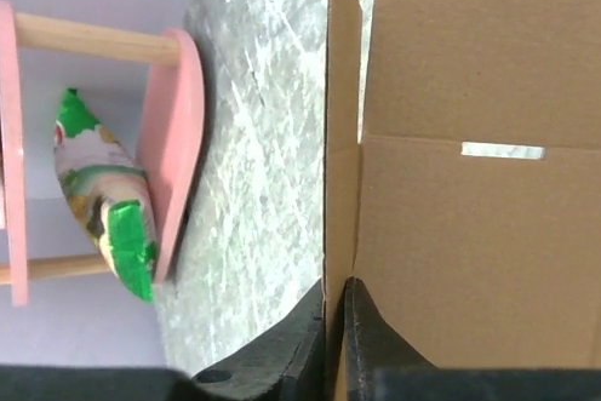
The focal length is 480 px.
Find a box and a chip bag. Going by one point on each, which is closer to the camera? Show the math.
Box: pixel (582, 252), depth ≈ 19.0 cm
Chip bag: pixel (102, 181), depth ≈ 60.1 cm
Compare the depths: 19.0 < 60.1
Closer: box
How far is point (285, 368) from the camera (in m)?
0.080
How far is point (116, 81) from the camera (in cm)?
66.7
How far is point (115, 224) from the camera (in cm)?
57.2
